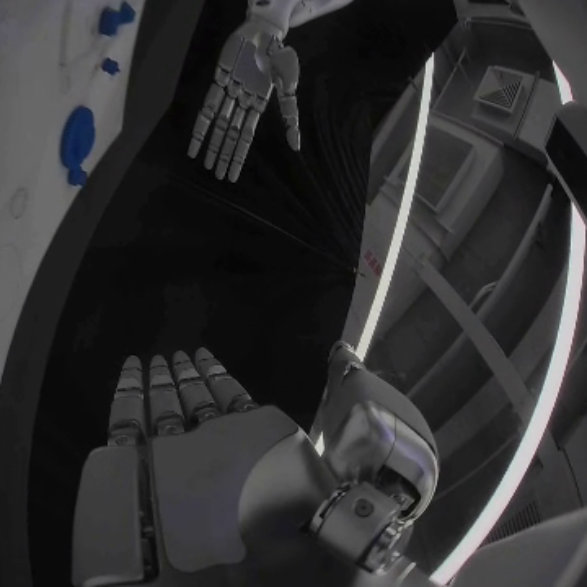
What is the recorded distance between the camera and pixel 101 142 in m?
0.229

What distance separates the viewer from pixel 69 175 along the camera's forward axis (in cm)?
16.9

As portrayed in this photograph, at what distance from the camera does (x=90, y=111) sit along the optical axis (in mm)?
145

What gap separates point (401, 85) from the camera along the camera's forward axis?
1.139 m

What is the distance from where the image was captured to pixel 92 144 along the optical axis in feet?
0.573

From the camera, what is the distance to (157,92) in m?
0.393

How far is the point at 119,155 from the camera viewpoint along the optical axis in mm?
335
